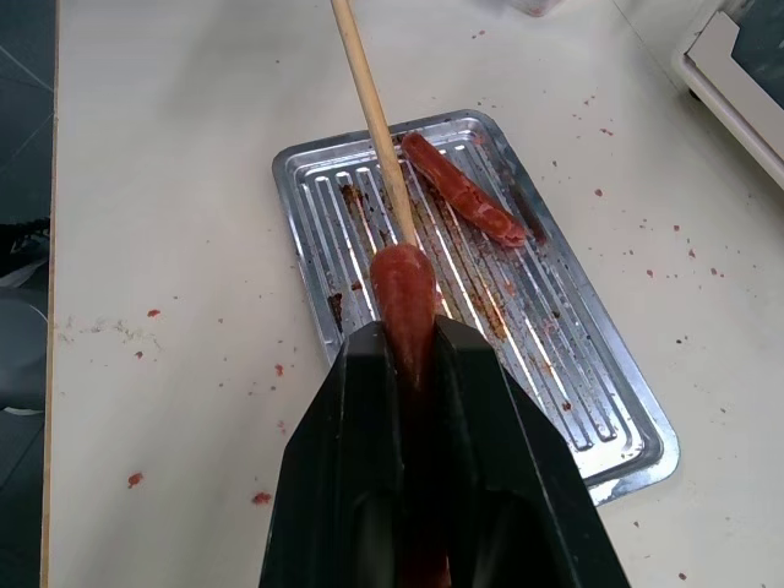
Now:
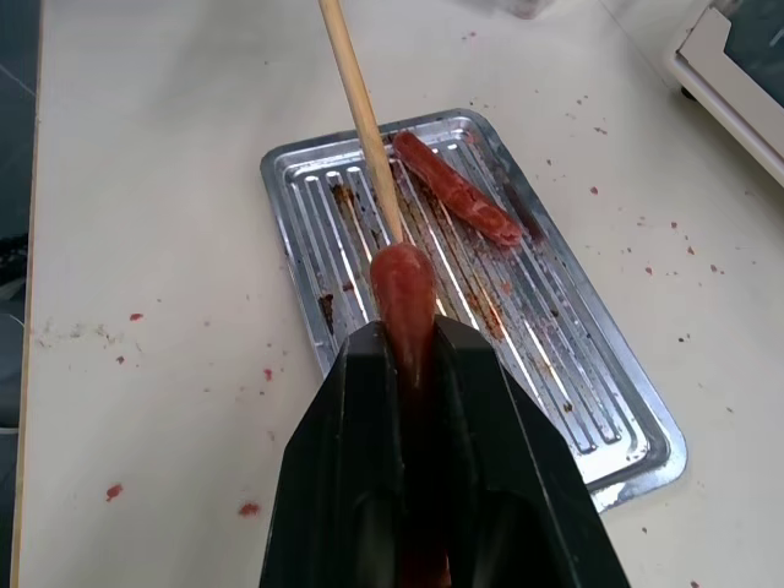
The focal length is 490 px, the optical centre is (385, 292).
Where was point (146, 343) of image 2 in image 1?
[163, 339]
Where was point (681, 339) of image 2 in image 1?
[679, 341]
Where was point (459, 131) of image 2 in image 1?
[467, 132]
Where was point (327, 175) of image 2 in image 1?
[337, 176]
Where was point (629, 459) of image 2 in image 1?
[623, 457]
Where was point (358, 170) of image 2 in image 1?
[367, 171]
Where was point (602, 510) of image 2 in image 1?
[597, 506]
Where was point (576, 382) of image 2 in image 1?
[575, 382]
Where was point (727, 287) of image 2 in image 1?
[726, 290]
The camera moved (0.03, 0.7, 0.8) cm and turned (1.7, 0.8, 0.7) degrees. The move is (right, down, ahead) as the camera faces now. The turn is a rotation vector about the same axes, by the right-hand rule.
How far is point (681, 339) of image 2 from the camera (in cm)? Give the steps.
Same point in image 1: (679, 341)
Lens distortion: small
Without the rotation = (679, 341) rotated by (-1.7, -0.8, -0.7) degrees = (671, 352)
Parallax in y = 352 - 339 = 13 px
Pixels from centre = 352 - 292 = 60 px
Depth = (focal length × move down - pixels from centre × move ahead) / parallax = (490 × 0.7 - 60 × 0.8) / 13 = (343 - 48) / 13 = 295 / 13 = 22.7 cm
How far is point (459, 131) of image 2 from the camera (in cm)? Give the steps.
Same point in image 1: (467, 132)
Lens distortion: small
Without the rotation = (467, 132) rotated by (-1.7, -0.8, -0.7) degrees = (457, 147)
Parallax in y = 147 - 131 = 16 px
Pixels from centre = 147 - 292 = -145 px
Depth = (focal length × move down - pixels from centre × move ahead) / parallax = (490 × 0.7 - (-145) × 0.8) / 16 = (343 - (-116)) / 16 = 459 / 16 = 28.7 cm
